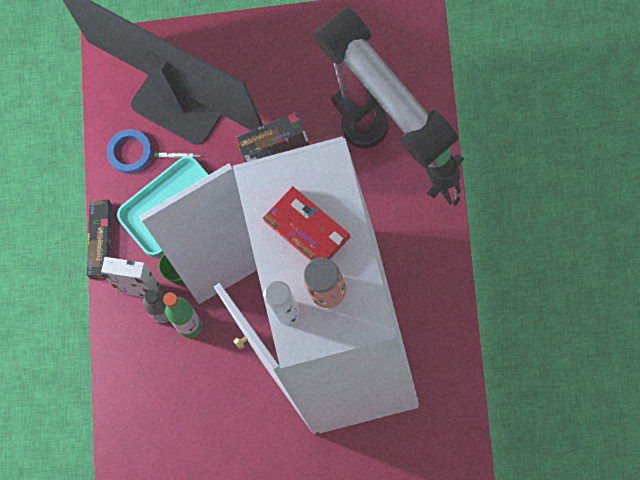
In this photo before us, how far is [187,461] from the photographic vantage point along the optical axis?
4.139 meters

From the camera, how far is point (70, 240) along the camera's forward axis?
528.1cm

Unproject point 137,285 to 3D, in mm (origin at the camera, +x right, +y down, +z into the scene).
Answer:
(-426, 106, 4180)

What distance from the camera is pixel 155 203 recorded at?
434.5 cm

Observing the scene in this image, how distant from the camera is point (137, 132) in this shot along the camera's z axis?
4386 mm

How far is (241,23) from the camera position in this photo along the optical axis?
446.9 centimetres

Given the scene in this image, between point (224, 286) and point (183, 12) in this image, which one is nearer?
point (224, 286)

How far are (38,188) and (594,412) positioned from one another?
1.766m

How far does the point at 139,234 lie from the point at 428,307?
725 millimetres

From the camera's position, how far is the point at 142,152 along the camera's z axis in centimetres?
439.4

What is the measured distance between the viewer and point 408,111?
377.7 cm

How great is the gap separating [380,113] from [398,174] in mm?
154

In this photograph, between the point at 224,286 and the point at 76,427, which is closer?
the point at 224,286

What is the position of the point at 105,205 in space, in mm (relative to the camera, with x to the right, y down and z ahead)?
(-518, -83, 4325)

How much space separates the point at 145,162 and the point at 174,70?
281 mm

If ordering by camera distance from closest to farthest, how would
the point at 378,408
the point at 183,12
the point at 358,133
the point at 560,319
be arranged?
1. the point at 378,408
2. the point at 358,133
3. the point at 560,319
4. the point at 183,12

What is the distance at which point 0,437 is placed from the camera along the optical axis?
5.121m
